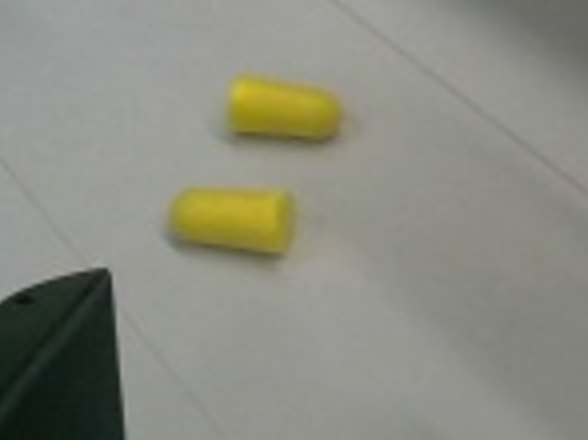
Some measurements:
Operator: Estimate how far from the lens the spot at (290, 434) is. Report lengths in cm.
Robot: About 15.7 centimetres
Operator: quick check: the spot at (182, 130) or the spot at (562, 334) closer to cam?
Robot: The spot at (562, 334)
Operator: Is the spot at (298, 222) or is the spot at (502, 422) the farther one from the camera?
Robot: The spot at (298, 222)
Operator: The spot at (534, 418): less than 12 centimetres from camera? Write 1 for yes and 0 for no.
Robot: 0
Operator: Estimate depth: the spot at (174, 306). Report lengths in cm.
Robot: About 17.7 centimetres
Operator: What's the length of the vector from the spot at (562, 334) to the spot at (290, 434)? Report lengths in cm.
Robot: About 5.6 centimetres
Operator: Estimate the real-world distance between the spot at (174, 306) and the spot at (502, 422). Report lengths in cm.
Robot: About 6.9 centimetres
